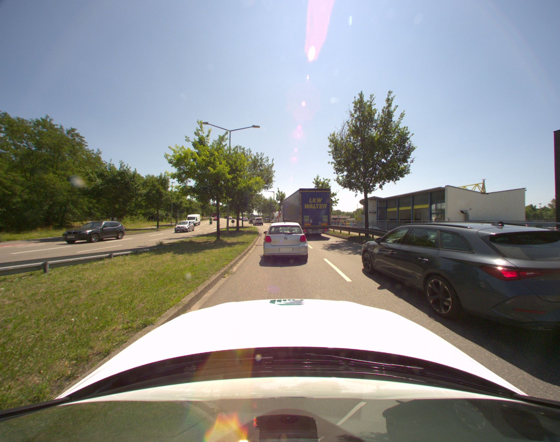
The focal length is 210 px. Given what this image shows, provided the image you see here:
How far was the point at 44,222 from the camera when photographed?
26459mm

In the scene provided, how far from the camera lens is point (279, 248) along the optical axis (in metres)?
7.33

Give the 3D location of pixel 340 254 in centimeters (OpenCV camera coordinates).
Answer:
(243, 149, 898)

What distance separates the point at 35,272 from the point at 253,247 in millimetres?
8050

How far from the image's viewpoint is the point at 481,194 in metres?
25.2

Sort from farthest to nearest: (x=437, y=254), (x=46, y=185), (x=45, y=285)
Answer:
1. (x=46, y=185)
2. (x=45, y=285)
3. (x=437, y=254)

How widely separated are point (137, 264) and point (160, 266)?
1.12m

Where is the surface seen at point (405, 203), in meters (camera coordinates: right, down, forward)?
(18.65, -2.47, 32.20)

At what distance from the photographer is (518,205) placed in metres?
25.9

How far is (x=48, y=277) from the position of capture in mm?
5547

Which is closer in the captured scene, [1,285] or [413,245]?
[413,245]

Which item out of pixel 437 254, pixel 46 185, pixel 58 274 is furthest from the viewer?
pixel 46 185

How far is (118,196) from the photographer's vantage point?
2362 centimetres

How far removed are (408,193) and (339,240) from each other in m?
21.4

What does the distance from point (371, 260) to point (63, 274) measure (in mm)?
8433

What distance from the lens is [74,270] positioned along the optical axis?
616cm

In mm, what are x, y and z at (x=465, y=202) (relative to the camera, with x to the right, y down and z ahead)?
(21643, -2018, 24913)

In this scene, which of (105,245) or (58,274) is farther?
(105,245)

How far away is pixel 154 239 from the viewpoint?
18.0m

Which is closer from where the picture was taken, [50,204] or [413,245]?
[413,245]

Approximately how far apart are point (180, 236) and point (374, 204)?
32.6 meters

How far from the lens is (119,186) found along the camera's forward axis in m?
24.6

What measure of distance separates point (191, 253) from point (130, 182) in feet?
65.6
